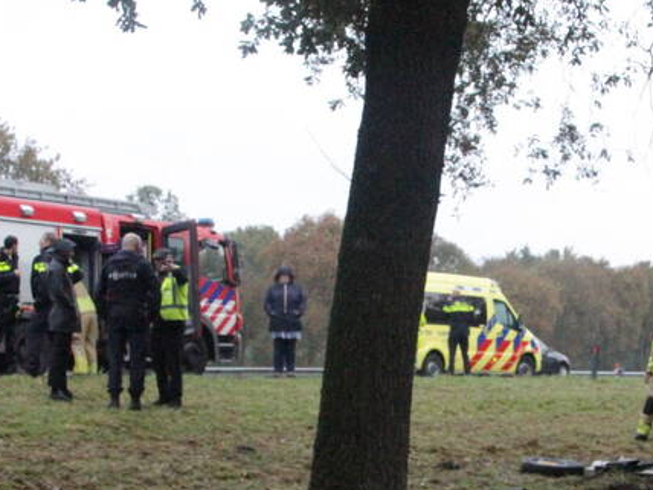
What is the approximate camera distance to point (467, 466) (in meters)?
13.1

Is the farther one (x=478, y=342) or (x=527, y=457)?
(x=478, y=342)

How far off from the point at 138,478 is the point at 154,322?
4.36 m

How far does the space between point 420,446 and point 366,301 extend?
8135 mm

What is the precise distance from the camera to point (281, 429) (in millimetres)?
14827

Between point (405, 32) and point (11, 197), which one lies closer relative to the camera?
point (405, 32)

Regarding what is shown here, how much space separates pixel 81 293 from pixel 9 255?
5.76 feet

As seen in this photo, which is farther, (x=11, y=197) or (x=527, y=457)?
(x=11, y=197)

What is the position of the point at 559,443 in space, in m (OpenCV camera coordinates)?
(2.64, 2.25, 15.34)

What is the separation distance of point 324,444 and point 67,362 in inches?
364

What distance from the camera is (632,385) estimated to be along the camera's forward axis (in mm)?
27759

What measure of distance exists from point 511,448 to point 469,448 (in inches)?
19.7

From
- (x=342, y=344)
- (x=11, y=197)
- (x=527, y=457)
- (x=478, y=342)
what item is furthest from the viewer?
(x=478, y=342)

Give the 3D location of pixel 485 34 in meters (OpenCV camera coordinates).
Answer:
(1.43, -1.88, 12.26)

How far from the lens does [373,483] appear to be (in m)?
6.64

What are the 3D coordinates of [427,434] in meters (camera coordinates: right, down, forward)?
(1.17, 2.19, 15.73)

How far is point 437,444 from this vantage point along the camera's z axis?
48.4 ft

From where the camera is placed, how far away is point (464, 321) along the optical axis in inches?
1199

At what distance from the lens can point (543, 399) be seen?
21352mm

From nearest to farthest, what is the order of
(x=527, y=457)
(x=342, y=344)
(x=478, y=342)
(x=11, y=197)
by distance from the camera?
(x=342, y=344)
(x=527, y=457)
(x=11, y=197)
(x=478, y=342)

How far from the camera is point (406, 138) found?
6652mm

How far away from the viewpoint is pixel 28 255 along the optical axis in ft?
72.2

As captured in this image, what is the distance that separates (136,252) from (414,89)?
27.7ft
